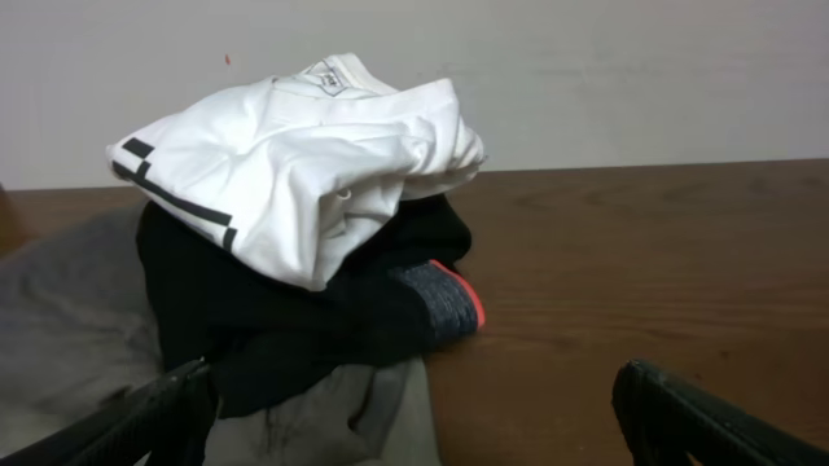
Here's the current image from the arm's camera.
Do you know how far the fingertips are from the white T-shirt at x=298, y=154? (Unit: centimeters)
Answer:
15.9
